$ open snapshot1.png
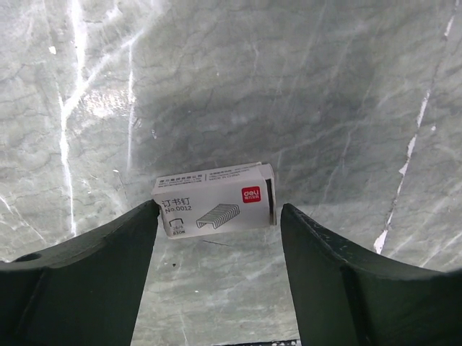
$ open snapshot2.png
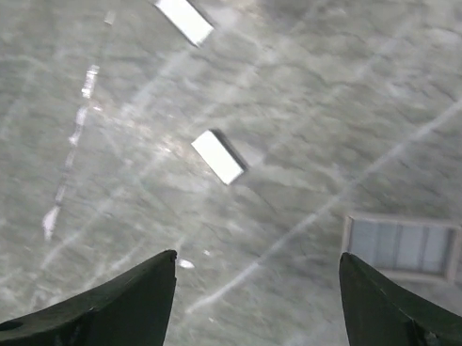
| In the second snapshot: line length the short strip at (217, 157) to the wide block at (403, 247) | 107 millimetres |
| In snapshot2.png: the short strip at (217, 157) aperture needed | 16 millimetres |
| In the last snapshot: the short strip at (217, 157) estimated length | 28 millimetres |
